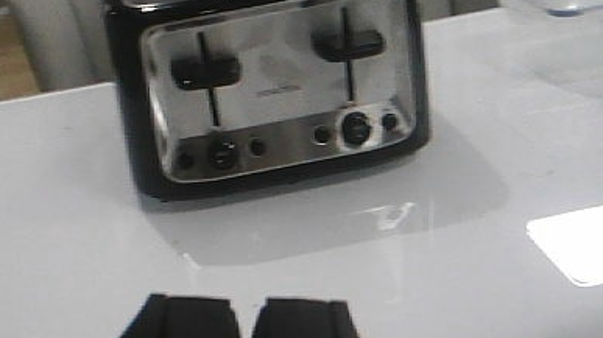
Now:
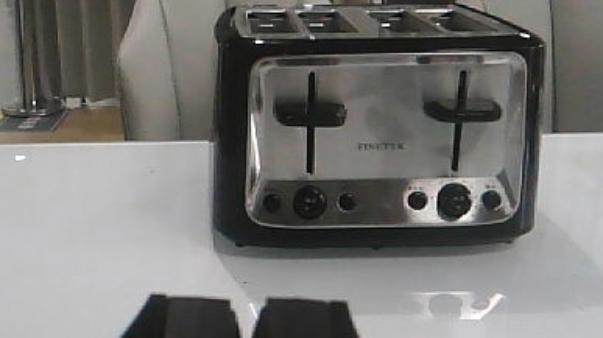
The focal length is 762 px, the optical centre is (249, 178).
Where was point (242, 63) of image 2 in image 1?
[130, 32]
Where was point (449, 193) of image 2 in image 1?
[350, 123]
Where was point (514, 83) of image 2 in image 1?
[393, 11]
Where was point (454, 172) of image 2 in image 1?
[351, 102]
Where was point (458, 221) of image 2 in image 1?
[363, 147]
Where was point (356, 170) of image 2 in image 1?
[259, 116]
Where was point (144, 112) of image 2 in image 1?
[45, 42]
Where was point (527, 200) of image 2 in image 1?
[422, 115]
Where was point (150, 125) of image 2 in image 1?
[55, 54]
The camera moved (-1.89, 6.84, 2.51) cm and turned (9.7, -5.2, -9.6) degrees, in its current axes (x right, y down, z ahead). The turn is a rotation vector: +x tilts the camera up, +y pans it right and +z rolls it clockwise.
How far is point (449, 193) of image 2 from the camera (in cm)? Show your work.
In image 1: (350, 123)
Lens distortion: small
Without the rotation = (350, 123) rotated by (-9.7, 5.2, 9.6) degrees = (419, 276)
Parallax in y = 276 - 193 = 83 px
Pixels from centre = 276 - 178 = 98 px
Depth = (focal length × move down - pixels from centre × move ahead) / parallax = (762 × 6.84 - 98 × 2.51) / 83 = (5212.08 - 245.98) / 83 = 4966.1 / 83 = 59.8 cm
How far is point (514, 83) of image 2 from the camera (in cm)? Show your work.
In image 1: (393, 11)
Lens distortion: small
Without the rotation = (393, 11) rotated by (-9.7, 5.2, 9.6) degrees = (478, 172)
Parallax in y = 172 - 83 = 89 px
Pixels from centre = 172 - 178 = -6 px
Depth = (focal length × move down - pixels from centre × move ahead) / parallax = (762 × 6.84 - (-6) × 2.51) / 89 = (5212.08 - (-15.06)) / 89 = 5227.14 / 89 = 58.7 cm
